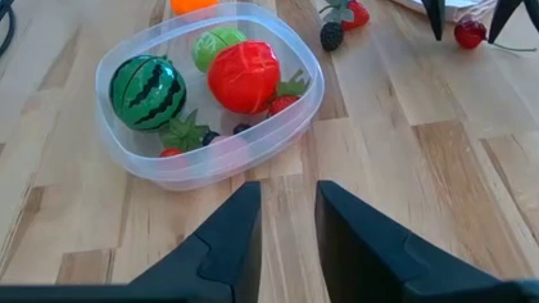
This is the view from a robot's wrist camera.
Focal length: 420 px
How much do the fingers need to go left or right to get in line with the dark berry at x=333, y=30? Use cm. It comes to 6.0 centimeters right.
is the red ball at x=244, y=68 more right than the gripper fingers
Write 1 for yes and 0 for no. 0
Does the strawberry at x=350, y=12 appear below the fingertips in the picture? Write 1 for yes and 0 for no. 0.
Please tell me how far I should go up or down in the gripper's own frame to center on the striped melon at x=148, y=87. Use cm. Shift 2.3 centimeters down.
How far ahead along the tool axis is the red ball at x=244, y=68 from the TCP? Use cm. 20.4 centimeters.
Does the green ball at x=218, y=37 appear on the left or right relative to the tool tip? Confirmed: left.
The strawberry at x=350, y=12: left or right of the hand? Confirmed: right.
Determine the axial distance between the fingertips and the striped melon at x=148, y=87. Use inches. Roughly 7.8 inches ahead of the tips.
